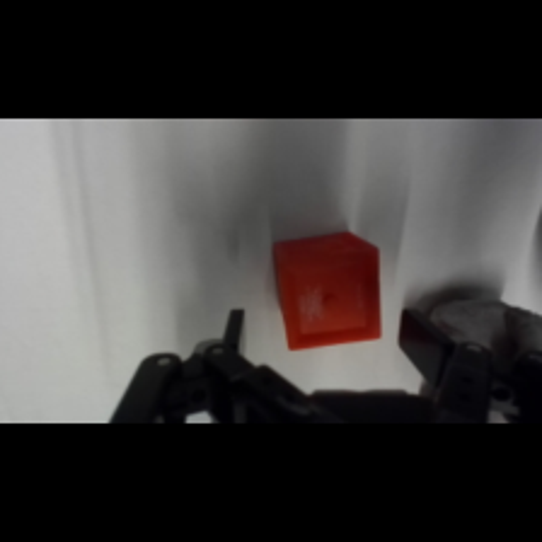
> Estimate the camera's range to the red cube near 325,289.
159 millimeters
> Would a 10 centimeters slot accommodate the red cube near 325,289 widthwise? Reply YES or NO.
YES
